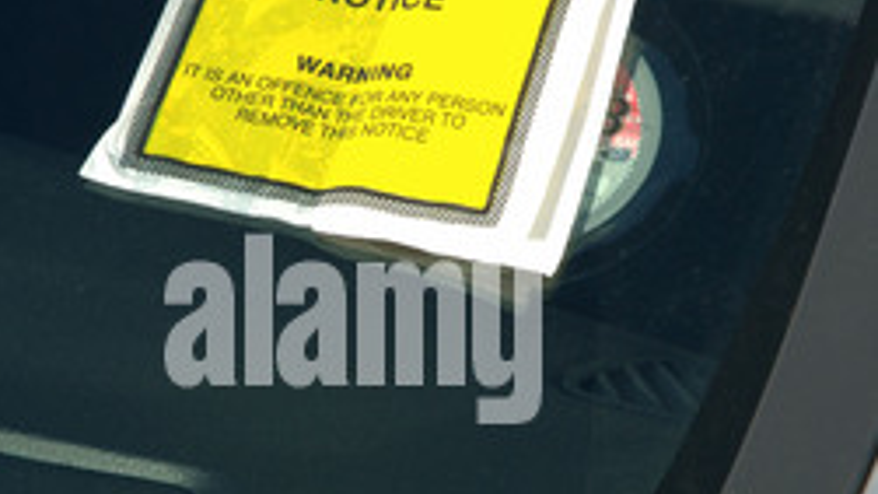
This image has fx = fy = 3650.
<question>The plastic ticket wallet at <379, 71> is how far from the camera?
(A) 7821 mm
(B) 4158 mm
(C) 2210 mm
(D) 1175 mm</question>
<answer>D</answer>
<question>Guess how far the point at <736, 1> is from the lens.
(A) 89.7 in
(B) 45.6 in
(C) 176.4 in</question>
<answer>B</answer>
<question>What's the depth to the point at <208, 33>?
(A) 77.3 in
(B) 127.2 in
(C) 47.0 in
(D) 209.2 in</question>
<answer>C</answer>
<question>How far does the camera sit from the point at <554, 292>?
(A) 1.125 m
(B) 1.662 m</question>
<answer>A</answer>
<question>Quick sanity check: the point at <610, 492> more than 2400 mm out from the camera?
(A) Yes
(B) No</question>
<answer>B</answer>
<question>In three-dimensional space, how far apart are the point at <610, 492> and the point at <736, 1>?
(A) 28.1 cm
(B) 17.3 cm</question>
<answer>B</answer>
